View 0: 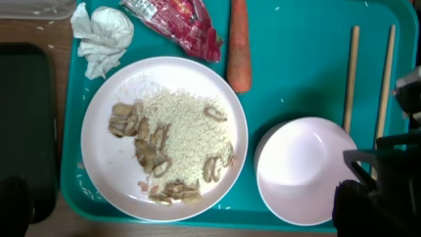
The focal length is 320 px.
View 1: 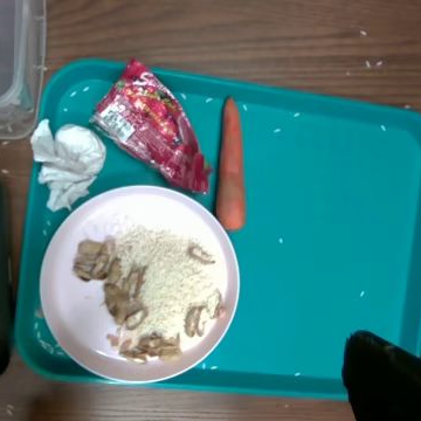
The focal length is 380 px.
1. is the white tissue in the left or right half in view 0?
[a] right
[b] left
b
